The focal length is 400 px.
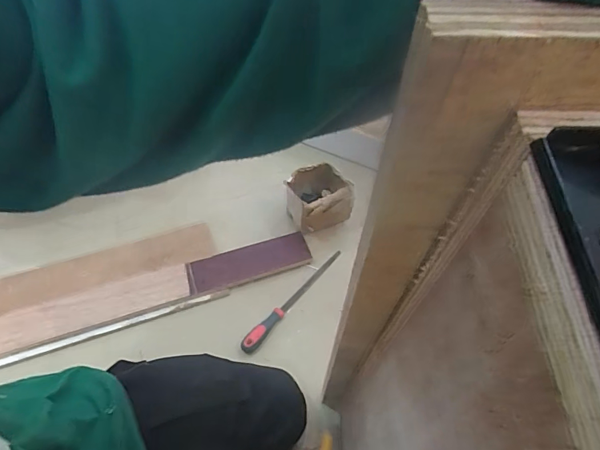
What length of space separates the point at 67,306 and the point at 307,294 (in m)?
0.486

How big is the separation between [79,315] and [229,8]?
0.809 meters

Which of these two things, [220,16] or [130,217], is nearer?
[220,16]

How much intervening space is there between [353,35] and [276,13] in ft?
0.094

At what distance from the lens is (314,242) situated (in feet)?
3.047

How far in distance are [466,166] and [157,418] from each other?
1.515ft

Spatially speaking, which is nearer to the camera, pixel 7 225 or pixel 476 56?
pixel 476 56

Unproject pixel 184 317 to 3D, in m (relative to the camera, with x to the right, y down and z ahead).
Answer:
(-0.237, 0.190, 0.815)

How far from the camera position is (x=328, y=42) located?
0.456 feet

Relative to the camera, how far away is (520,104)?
0.413ft

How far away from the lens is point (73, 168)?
0.184 meters

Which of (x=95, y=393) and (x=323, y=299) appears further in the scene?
(x=323, y=299)

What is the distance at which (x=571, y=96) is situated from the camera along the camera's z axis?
4.81 inches

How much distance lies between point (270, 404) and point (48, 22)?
0.547 metres

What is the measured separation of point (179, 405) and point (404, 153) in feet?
1.505

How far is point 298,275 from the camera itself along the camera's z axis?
878 millimetres

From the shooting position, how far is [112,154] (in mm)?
184

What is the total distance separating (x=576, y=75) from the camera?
11.6 centimetres

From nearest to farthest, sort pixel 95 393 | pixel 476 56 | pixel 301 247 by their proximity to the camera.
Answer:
pixel 476 56 → pixel 95 393 → pixel 301 247

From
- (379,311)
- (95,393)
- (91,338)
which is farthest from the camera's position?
(91,338)

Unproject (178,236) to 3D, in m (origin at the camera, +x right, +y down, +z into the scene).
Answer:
(-0.282, 0.026, 0.926)

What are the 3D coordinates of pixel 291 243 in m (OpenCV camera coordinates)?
(-0.020, 0.043, 0.918)

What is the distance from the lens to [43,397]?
407 millimetres
